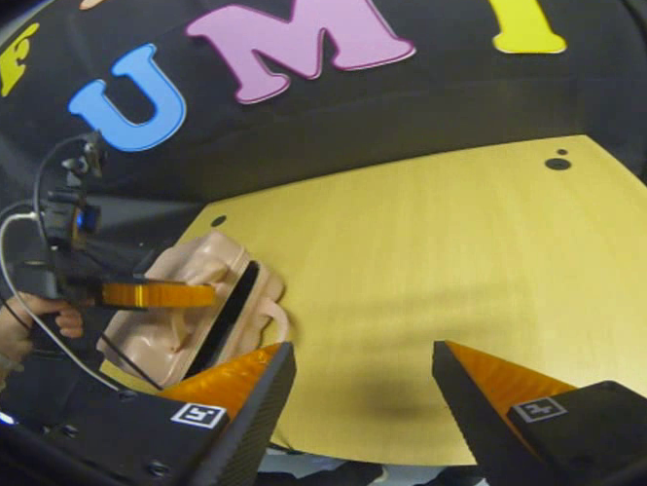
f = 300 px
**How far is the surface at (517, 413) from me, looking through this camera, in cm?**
5.9 centimetres

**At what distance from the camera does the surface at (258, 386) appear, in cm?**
10.4 centimetres

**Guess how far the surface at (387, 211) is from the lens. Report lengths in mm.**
550 millimetres

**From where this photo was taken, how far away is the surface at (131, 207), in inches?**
31.7 inches

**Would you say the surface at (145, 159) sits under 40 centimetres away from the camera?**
no

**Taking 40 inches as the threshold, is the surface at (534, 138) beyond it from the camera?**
no

